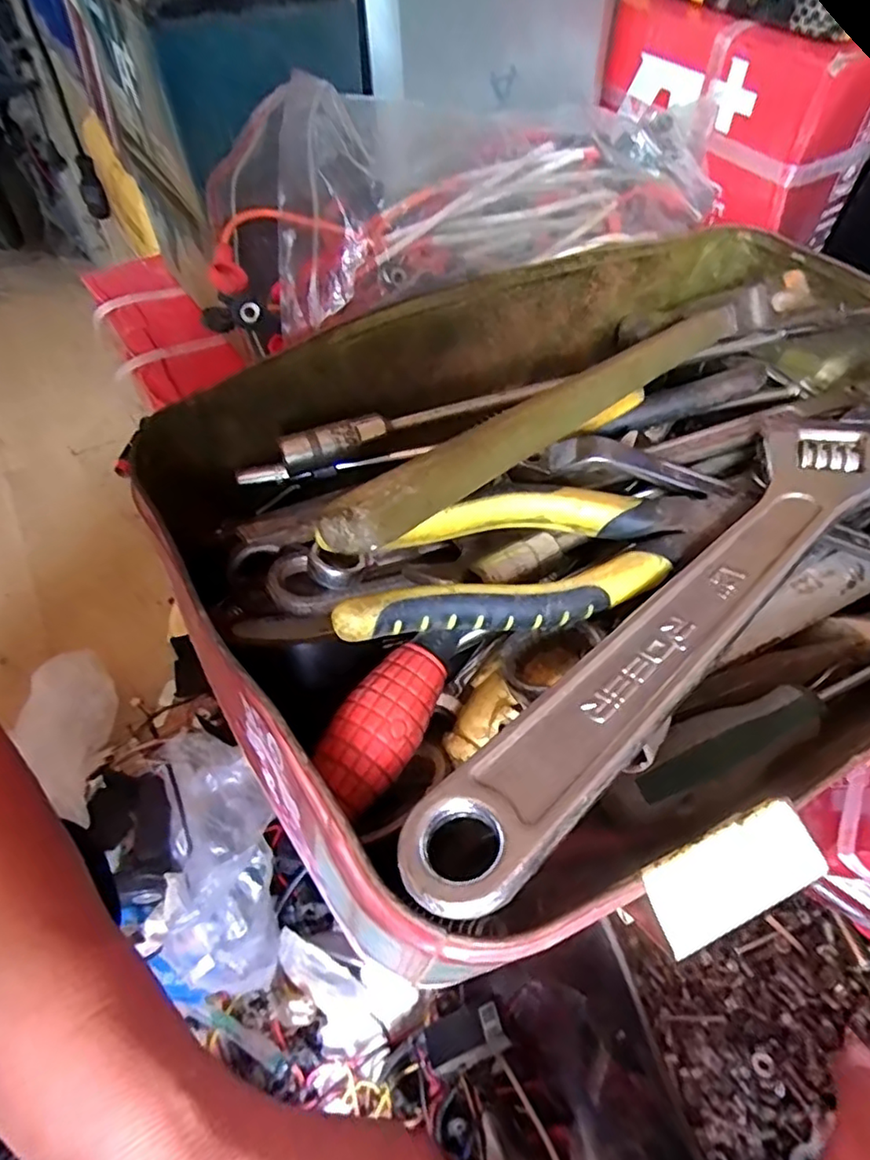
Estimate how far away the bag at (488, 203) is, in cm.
33.7
